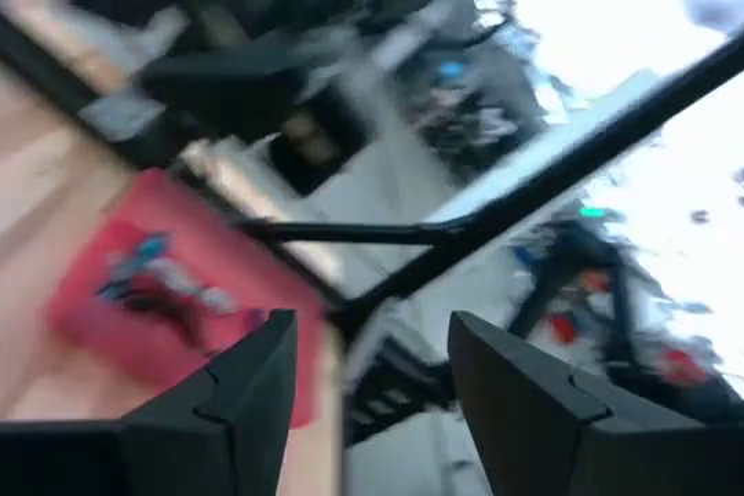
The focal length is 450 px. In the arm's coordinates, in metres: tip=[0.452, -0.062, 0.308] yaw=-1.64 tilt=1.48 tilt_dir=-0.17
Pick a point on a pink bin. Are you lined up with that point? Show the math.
Pink bin: at (98, 281)
Spot straight below the gripper: below the picture
Offset right in the picture ≈ -0.045 m
Offset up in the picture ≈ 0.270 m
Picture right, in the arm's axes = (cos(yaw), sin(yaw)) = (cos(-1.64), sin(-1.64)) = (-0.069, -0.998)
Picture up, in the arm's axes = (-sin(yaw), cos(yaw)) = (0.998, -0.069)
Move = offset right * picture right + offset up * picture up = -0.045 * (-0.069, -0.998) + 0.270 * (0.998, -0.069) = (0.273, 0.026) m
Target = tip + move = (0.452, -0.062) + (0.273, 0.026) = (0.725, -0.036) m
Distance to move = sqrt(0.273^2 + 0.026^2) = 0.274 m
Lined up (within 0.02 m)? 0.274 >= 0.02, so no
